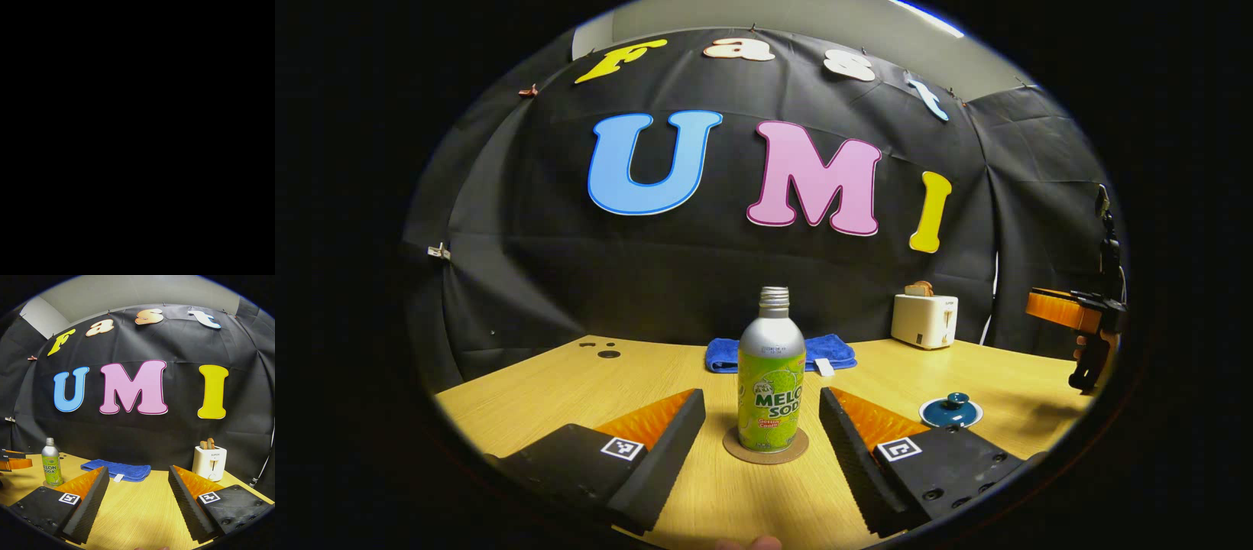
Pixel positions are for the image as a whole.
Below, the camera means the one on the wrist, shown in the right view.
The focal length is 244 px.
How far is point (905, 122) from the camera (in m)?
0.55
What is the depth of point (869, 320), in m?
0.63
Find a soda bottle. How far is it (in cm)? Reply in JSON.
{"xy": [771, 371], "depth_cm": 18.6}
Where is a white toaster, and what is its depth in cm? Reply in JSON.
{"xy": [925, 319], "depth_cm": 54.1}
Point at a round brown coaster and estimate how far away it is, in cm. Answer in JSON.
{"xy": [767, 457], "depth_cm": 18.5}
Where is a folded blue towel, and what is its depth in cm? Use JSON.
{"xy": [837, 350], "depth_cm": 51.0}
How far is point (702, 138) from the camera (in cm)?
46.9
